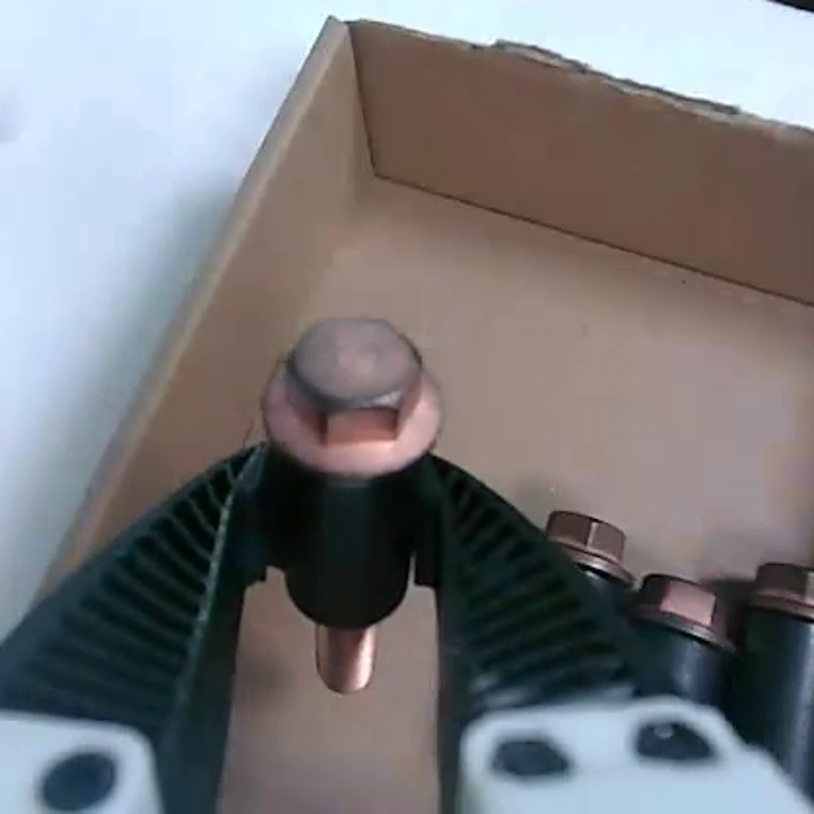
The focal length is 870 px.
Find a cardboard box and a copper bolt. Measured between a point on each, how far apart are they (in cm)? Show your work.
Cardboard box: at (694, 317), depth ≈ 20.8 cm
Copper bolt: at (589, 541), depth ≈ 16.7 cm
Difference across the image ≈ 5.6 cm
Depth difference = 20.8 − 16.7 = 4.1 cm
Straight-line distance = √(difference across the image² + depth difference²) = √(5.6² + 4.1²) = 6.9 cm
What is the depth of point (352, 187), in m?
0.220
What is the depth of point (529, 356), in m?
0.206
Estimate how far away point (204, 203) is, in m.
0.233
